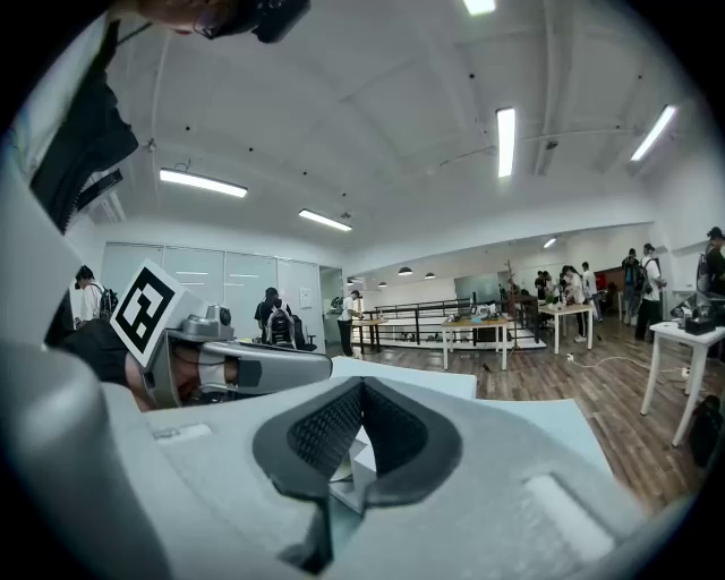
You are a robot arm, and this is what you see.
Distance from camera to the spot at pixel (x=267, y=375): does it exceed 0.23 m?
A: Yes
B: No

B

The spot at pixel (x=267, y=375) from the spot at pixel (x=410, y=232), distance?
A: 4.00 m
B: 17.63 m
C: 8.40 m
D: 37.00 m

A

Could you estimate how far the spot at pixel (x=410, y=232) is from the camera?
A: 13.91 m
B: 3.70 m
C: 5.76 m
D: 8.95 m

B

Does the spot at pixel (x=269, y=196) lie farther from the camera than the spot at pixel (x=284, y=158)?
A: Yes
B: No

A

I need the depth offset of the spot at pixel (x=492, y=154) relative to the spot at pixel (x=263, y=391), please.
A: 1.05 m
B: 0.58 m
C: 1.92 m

C

